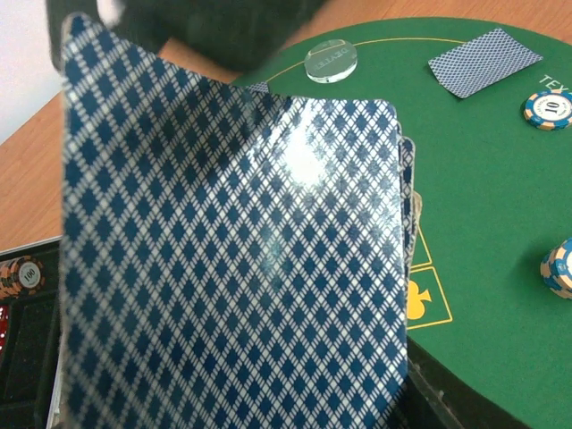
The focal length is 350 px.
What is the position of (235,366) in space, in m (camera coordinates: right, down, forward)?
(-0.008, 0.024, 0.056)

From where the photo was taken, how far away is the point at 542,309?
242 millimetres

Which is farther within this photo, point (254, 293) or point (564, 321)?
point (564, 321)

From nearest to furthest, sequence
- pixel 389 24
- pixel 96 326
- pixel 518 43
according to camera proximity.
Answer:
pixel 96 326 → pixel 518 43 → pixel 389 24

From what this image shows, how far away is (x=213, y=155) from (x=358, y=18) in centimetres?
45.0

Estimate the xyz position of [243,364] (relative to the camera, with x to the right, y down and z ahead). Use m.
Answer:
(-0.006, 0.024, 0.057)

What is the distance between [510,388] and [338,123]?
0.250m

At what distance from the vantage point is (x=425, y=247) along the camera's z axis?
28.3 cm

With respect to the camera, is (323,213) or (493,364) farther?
(493,364)

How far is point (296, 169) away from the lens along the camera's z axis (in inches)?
2.55

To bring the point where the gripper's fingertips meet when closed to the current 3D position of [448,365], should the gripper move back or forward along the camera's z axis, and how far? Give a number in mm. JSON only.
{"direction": "forward", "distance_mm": 148}

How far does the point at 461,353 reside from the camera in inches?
9.61

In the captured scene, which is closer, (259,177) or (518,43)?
(259,177)

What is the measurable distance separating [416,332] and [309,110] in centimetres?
23.7

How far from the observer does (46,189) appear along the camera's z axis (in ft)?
1.465

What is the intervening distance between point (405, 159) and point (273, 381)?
0.160 ft

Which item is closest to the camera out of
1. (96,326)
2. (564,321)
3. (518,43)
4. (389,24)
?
(96,326)

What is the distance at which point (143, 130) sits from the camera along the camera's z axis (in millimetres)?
54

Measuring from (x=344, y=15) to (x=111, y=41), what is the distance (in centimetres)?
46.2

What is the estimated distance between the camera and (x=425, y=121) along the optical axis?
0.336 meters

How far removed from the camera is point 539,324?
0.239 metres

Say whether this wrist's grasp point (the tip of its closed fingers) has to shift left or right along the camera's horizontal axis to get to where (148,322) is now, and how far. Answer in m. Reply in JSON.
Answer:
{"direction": "left", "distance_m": 0.022}

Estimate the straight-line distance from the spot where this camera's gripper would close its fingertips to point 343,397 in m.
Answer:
0.037

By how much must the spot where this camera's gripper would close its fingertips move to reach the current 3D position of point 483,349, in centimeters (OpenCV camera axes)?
(13.8, 5.9, 14.6)

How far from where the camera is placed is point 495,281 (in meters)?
0.258

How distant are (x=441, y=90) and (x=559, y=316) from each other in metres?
0.225

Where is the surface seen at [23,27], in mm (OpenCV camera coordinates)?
(-361, -262, 481)
